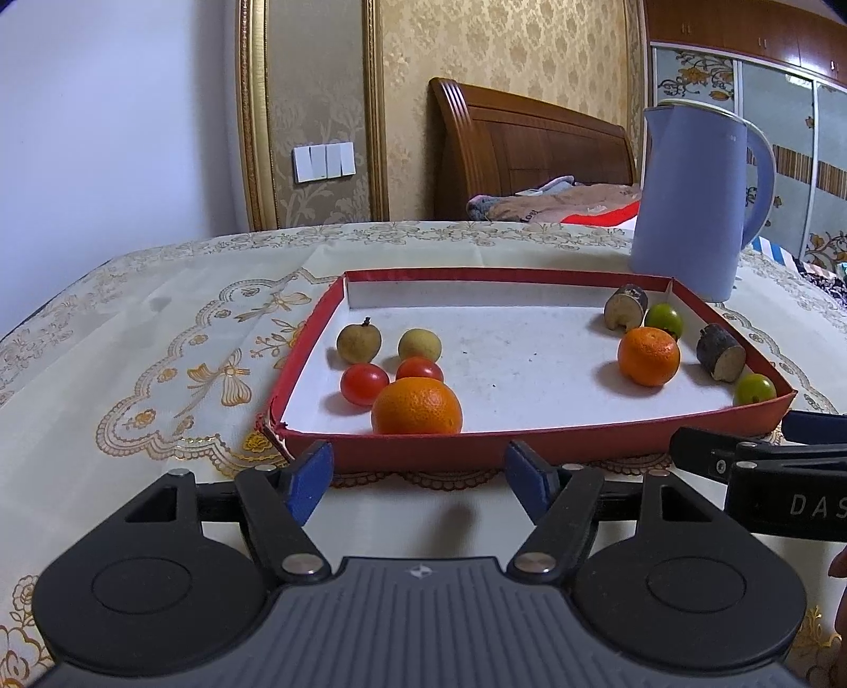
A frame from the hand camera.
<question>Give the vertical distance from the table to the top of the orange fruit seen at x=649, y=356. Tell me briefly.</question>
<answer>Its top is 0.036 m up.</answer>
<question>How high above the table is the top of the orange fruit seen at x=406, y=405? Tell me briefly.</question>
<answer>Its top is 0.042 m up.</answer>
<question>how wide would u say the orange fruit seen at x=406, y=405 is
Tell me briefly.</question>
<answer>Close to 0.026 m.</answer>
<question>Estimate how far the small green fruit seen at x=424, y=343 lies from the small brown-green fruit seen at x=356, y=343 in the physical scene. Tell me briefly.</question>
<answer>Just about 0.044 m.</answer>
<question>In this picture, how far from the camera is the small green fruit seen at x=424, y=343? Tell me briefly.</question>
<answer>I'd estimate 0.251 m.</answer>
